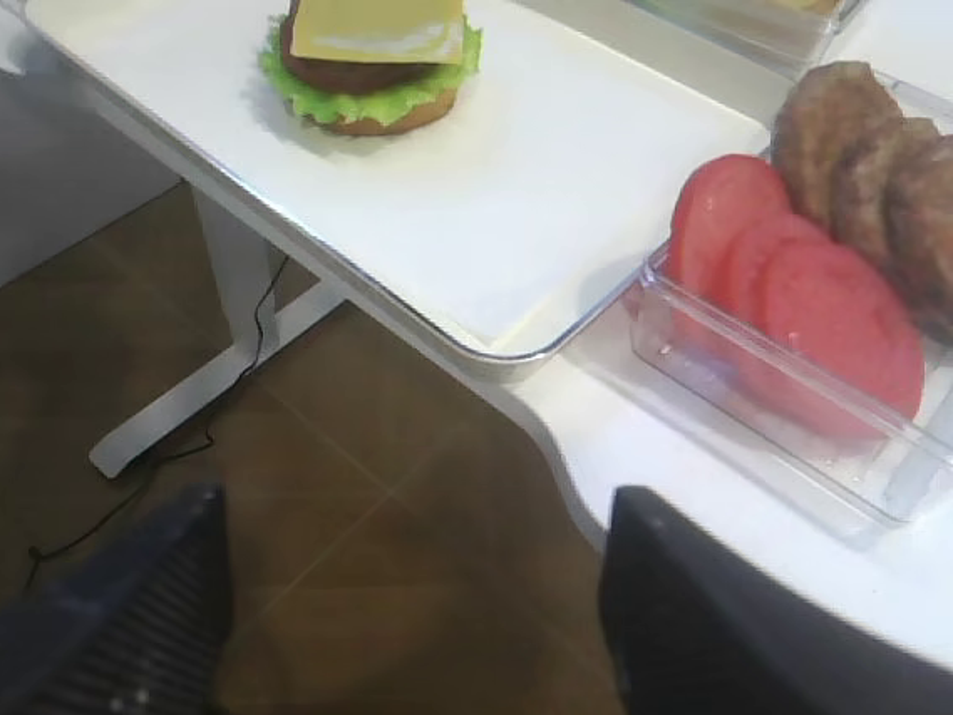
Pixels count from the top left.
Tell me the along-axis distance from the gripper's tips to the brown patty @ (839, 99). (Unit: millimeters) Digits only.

270

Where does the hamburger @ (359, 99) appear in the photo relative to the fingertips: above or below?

Above

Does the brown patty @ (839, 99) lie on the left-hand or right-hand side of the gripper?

right

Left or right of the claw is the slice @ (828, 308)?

right

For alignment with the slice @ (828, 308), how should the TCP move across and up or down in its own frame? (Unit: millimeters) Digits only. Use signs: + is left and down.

-159, 25

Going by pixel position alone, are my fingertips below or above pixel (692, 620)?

Above

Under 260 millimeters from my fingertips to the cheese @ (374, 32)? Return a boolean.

False

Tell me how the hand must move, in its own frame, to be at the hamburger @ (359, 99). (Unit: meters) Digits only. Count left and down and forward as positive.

0.028, -0.046, 0.324

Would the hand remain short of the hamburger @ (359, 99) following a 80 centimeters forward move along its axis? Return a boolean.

False

